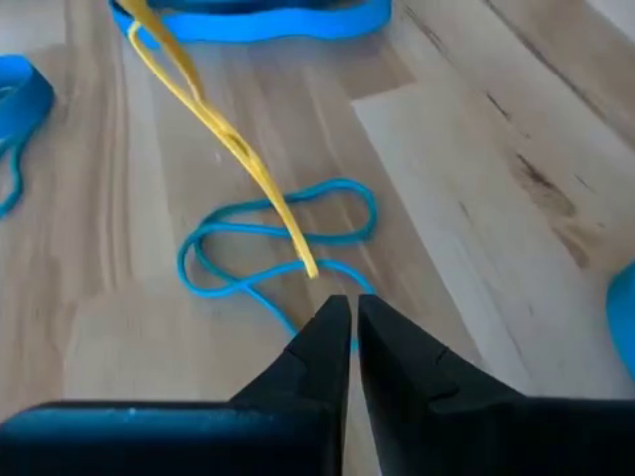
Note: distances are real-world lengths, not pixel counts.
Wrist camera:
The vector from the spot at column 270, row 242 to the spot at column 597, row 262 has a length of 113 mm.
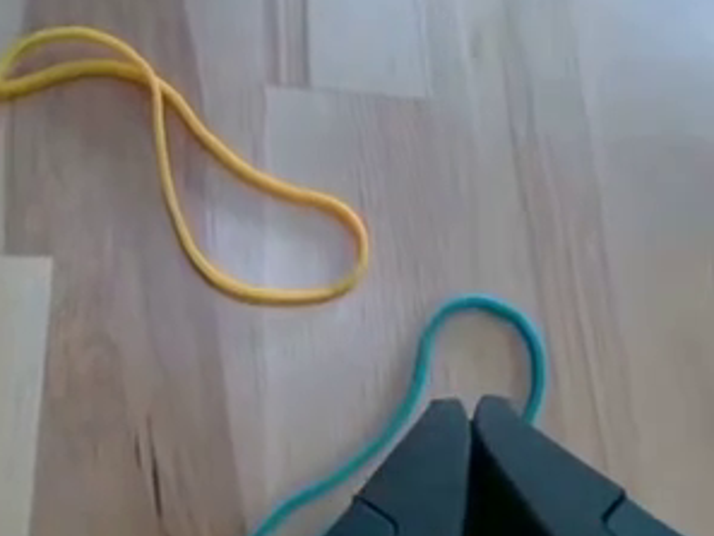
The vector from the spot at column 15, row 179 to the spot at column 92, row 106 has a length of 24 mm.
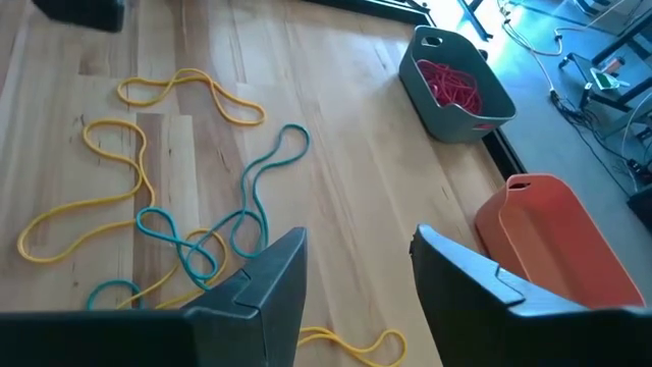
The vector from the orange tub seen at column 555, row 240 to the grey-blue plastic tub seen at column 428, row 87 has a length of 223 mm.
